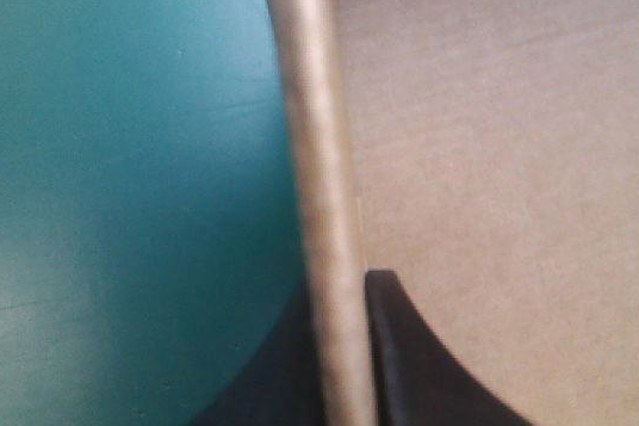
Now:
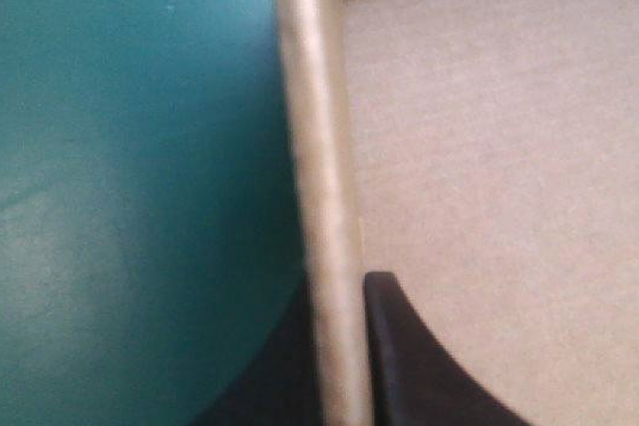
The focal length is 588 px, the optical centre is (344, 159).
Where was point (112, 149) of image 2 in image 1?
[148, 144]
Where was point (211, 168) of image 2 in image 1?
[215, 157]
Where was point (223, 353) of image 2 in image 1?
[221, 290]
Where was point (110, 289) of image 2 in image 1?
[142, 243]
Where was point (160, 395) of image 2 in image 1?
[174, 322]
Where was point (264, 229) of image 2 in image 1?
[250, 199]
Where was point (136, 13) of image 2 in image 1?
[168, 55]
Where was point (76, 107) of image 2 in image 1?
[125, 116]
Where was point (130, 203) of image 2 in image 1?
[158, 181]
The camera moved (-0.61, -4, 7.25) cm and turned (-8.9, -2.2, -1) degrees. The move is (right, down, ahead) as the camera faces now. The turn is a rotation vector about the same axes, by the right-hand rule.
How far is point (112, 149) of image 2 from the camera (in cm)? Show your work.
Same point in image 1: (148, 144)
Lens distortion: small
Corrected for the turn = (148, 144) rotated by (8.9, 2.2, 1) degrees = (171, 49)
Disparity in y = 49 - 149 = -100 px
Pixels from centre = 49 - 159 = -110 px
Depth = (focal length * move down - pixels from centre * move ahead) / disparity = (588 * (-4) - (-110) * 7.25) / (-100) = (-2352 - (-797.5)) / (-100) = -1554.5 / (-100) = 15.5 cm
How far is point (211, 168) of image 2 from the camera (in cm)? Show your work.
Same point in image 1: (215, 157)
Lens distortion: small
Corrected for the turn = (215, 157) rotated by (8.9, 2.2, 1) degrees = (238, 63)
Disparity in y = 63 - 168 = -105 px
Pixels from centre = 63 - 159 = -96 px
Depth = (focal length * move down - pixels from centre * move ahead) / disparity = (588 * (-4) - (-96) * 7.25) / (-105) = (-2352 - (-696)) / (-105) = -1656 / (-105) = 15.8 cm
